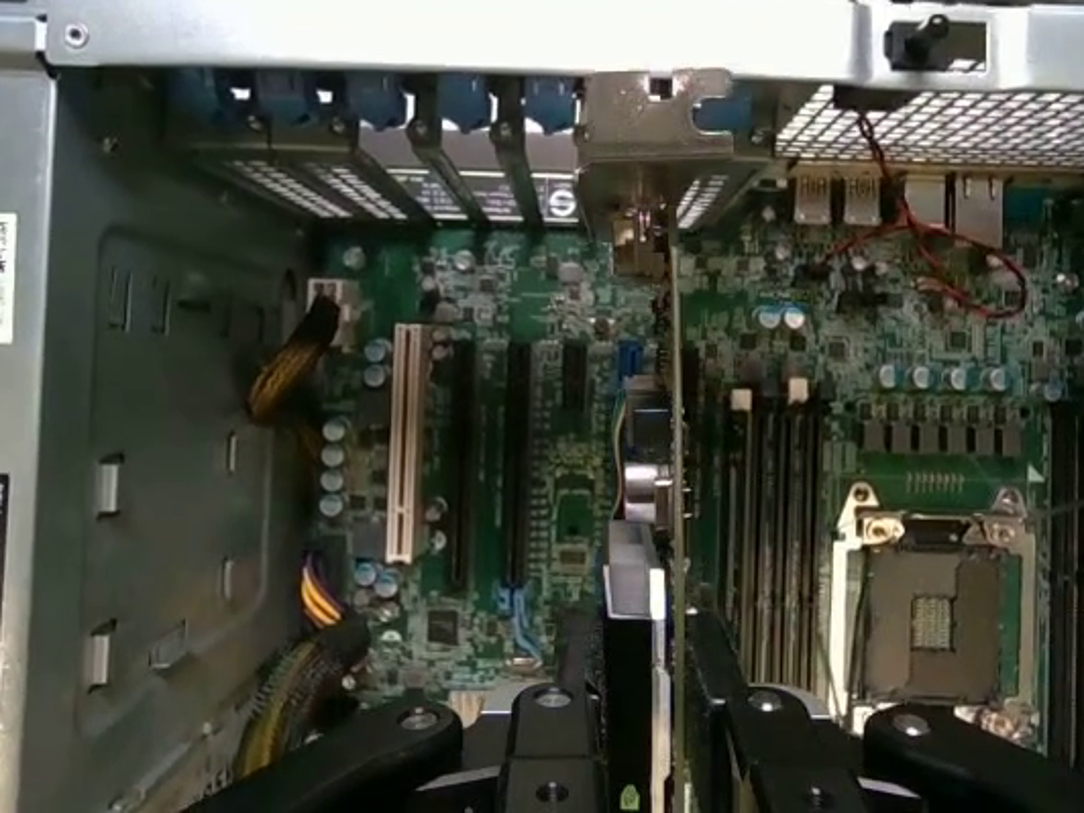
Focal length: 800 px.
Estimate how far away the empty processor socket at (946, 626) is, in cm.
29.8
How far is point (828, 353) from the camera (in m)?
0.302
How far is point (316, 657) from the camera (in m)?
0.229
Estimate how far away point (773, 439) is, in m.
0.297
